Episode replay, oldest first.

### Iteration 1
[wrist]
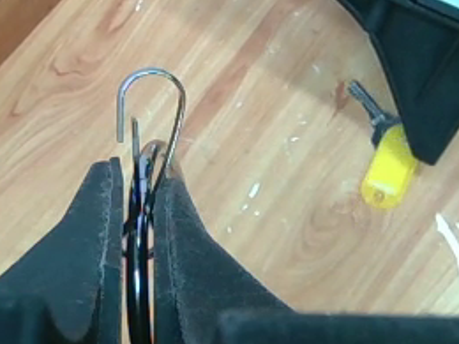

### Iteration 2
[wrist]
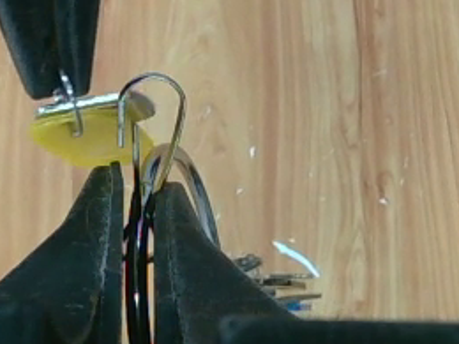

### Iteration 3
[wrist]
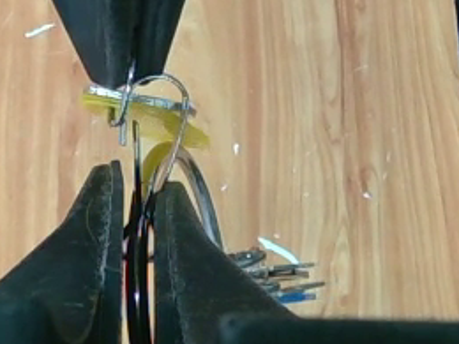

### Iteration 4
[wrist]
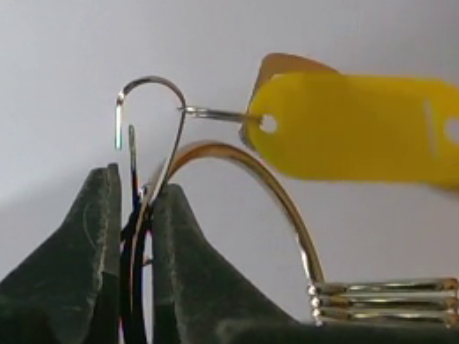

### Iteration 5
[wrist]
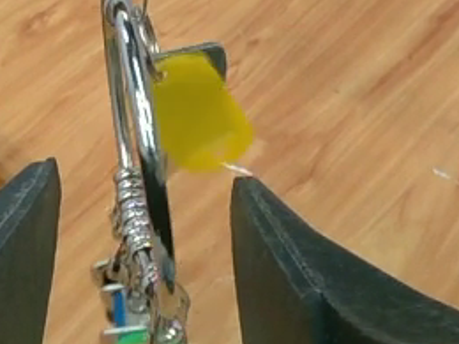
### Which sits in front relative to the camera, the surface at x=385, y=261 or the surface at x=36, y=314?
That's the surface at x=36, y=314.

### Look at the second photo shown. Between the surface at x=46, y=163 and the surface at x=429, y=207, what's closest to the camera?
The surface at x=429, y=207 is closer.

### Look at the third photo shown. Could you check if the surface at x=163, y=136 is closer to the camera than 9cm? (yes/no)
No.

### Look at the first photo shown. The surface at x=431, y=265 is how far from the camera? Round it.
It's roughly 37cm from the lens.

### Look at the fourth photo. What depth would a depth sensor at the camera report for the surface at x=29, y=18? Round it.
I'd say 74cm.

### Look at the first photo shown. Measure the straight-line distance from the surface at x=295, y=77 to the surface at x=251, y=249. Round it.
I get 11cm.

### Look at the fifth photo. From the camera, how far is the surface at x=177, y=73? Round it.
It's 15cm away.

